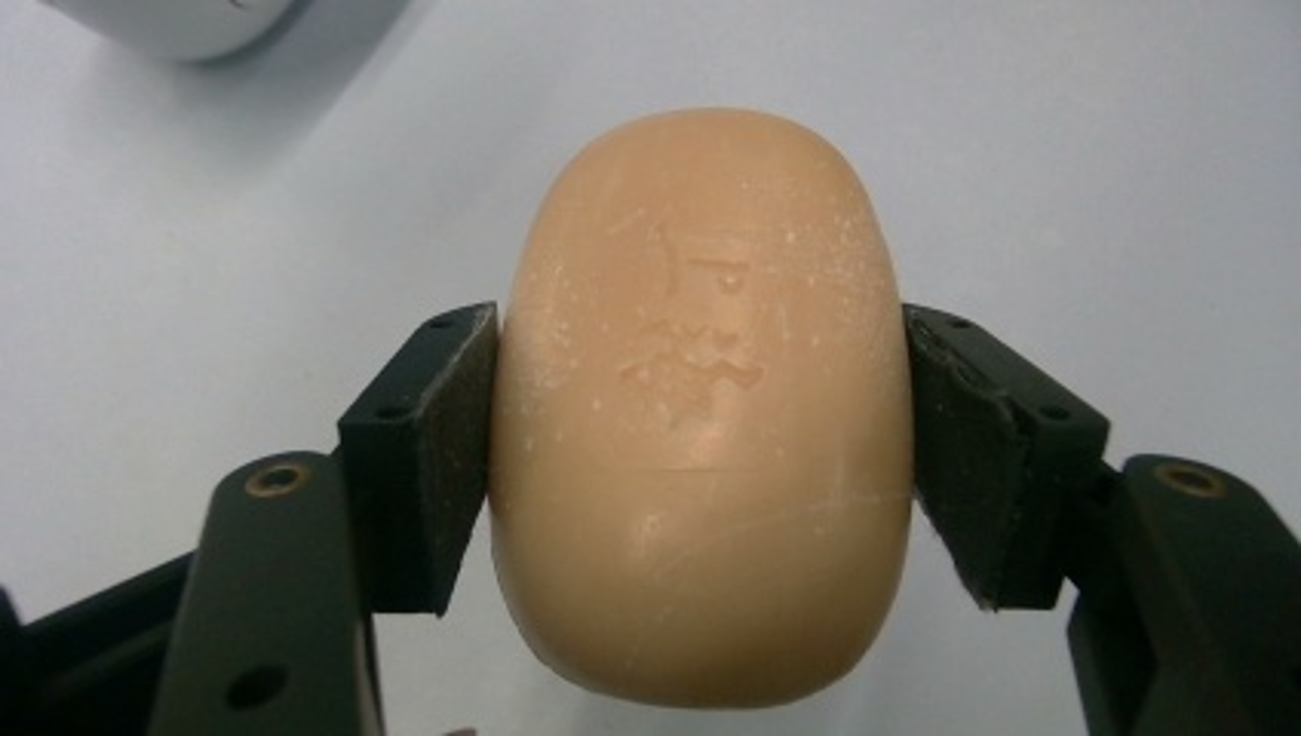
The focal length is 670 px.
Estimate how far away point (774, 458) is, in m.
0.08
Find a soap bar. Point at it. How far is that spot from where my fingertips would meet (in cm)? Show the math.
Where the fingertips would meet: pixel (680, 339), depth ~ 10.8 cm
Soap bar: pixel (701, 489), depth ~ 7.8 cm
Ahead = object depth - fingertip depth = 7.8 - 10.8 = -3.0 cm
Right of the fingertips ~ 0.1 cm
Down from the fingertips ~ 1.9 cm
Distance = sqrt(ahead**2 + right**2 + down**2) = sqrt((-3.0)**2 + 0.1**2 + 1.9**2) = 3.6 cm
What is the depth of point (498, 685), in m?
0.17
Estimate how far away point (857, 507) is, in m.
0.08
